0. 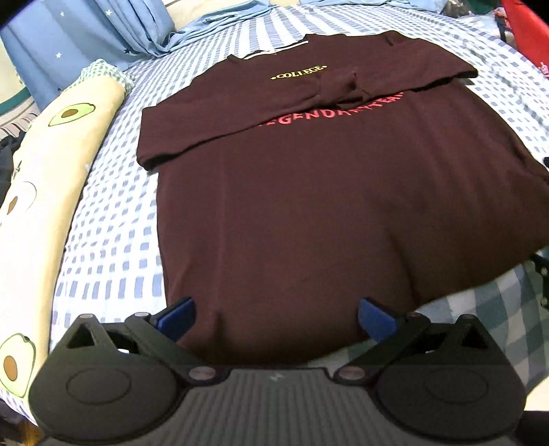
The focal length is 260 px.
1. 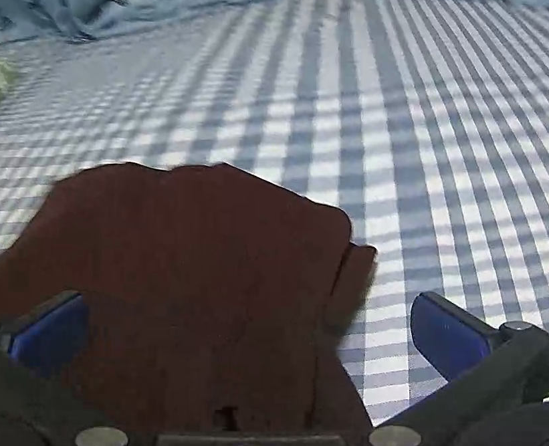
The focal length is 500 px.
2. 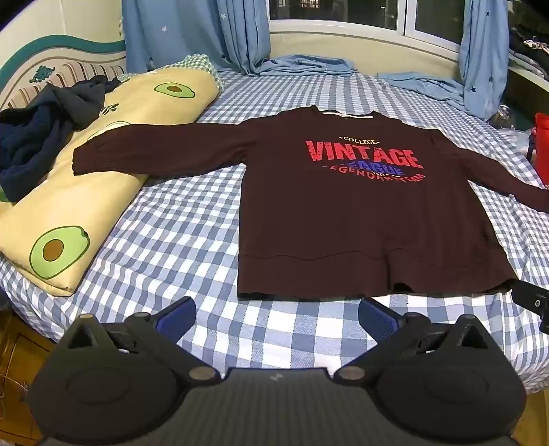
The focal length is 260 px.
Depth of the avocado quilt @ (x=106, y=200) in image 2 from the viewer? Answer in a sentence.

The avocado quilt @ (x=106, y=200) in image 2 sits about 416mm away.

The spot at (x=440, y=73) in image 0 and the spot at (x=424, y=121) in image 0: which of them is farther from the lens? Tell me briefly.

Farther: the spot at (x=440, y=73) in image 0

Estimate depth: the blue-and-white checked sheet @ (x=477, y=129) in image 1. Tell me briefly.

Somewhere near 549mm.

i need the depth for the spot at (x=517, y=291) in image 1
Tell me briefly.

368mm or so.

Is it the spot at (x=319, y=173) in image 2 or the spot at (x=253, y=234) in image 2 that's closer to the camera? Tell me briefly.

The spot at (x=253, y=234) in image 2, it seems.

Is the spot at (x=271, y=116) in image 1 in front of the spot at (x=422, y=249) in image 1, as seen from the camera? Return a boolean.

false

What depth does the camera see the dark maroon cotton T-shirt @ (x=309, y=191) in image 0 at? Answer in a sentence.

The camera is 238mm from the dark maroon cotton T-shirt @ (x=309, y=191) in image 0.

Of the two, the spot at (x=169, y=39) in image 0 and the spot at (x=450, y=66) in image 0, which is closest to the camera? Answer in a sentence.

The closer one is the spot at (x=450, y=66) in image 0.

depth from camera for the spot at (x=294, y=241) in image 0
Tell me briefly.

216mm from the camera.

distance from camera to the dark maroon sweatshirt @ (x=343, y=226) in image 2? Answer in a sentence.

I'd estimate 395mm.

